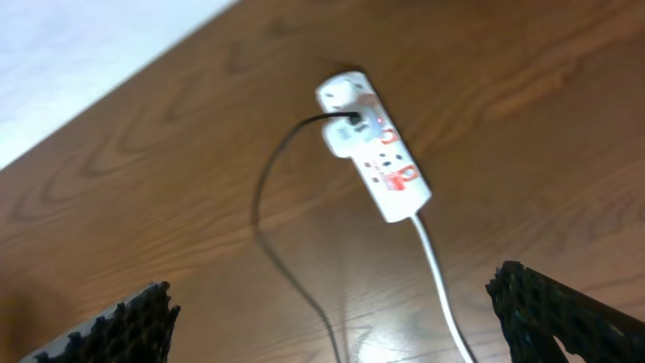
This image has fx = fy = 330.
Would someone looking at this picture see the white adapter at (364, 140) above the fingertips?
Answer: Yes.
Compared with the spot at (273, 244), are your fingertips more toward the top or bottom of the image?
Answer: Bottom.
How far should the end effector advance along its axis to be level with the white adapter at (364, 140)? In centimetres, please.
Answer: 31.0 cm.
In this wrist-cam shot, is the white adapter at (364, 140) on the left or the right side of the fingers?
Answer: Right.
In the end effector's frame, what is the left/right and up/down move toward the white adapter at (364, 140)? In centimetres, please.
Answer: Right: 5.2 cm; down: 5.1 cm.
